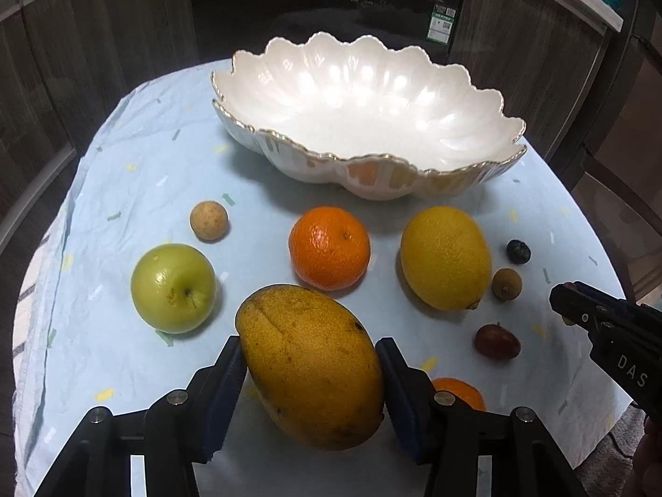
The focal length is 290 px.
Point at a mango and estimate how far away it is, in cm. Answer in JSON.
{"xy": [308, 364], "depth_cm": 9.3}
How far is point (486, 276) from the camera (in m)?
0.133
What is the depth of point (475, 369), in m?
0.144
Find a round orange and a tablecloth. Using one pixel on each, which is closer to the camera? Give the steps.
Round orange: at (330, 246), depth: about 14.5 cm
Tablecloth: at (127, 194), depth: about 20.8 cm
Depths: 14.5 < 20.8
Closer: round orange
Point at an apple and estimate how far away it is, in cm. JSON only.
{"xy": [174, 287], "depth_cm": 12.6}
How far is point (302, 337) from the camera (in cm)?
9.8
